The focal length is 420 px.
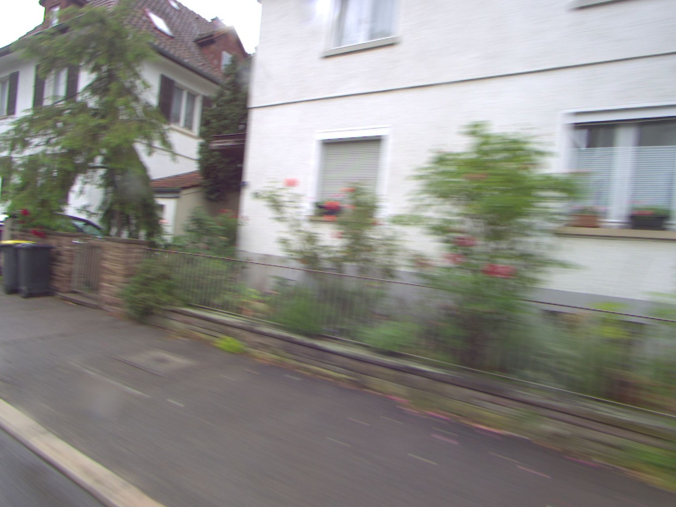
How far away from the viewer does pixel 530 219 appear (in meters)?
3.32

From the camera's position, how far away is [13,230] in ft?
28.4

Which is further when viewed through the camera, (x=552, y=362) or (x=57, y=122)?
(x=57, y=122)

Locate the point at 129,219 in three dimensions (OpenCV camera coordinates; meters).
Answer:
(-4.84, -0.76, 9.67)

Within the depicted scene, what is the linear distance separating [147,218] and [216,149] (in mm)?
2355

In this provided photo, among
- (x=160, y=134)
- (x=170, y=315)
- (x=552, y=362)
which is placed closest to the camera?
(x=552, y=362)

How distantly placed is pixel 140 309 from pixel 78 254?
99.7 inches

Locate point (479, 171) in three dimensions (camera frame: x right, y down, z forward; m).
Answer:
(1.53, -0.85, 4.54)

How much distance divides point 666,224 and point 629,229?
1.27 feet

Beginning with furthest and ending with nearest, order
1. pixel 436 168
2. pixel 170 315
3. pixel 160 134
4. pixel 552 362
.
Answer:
pixel 160 134, pixel 170 315, pixel 436 168, pixel 552 362

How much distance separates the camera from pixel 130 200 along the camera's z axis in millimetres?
8793

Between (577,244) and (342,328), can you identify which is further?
(577,244)

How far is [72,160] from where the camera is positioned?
30.1 ft

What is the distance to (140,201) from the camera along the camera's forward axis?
8983 mm

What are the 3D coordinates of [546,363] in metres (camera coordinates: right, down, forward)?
(1.92, 0.98, 3.83)

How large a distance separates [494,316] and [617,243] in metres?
3.26

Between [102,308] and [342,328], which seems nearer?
[342,328]

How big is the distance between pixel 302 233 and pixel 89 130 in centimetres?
415

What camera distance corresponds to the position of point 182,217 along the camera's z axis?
1234 centimetres

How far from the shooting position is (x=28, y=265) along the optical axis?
713 centimetres

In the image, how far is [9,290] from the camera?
24.2ft

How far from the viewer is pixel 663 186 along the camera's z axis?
572 centimetres

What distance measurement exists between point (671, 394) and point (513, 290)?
1.96 meters
